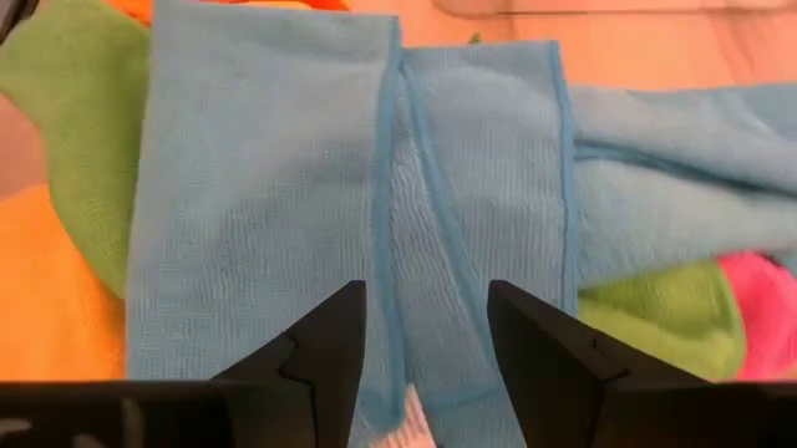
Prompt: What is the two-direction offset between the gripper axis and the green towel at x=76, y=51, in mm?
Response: 147 millimetres left; 66 millimetres up.

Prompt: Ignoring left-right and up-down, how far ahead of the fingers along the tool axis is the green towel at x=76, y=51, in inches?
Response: 3.6 inches.

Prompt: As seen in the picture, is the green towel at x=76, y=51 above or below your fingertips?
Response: Above.

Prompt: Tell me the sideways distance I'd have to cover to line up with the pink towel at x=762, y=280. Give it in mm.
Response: 120 millimetres right.

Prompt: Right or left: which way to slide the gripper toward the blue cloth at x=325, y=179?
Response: Left.

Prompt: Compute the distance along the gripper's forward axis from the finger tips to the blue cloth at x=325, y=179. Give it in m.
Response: 0.044 metres.

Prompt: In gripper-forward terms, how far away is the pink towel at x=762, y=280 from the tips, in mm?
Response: 30 millimetres.

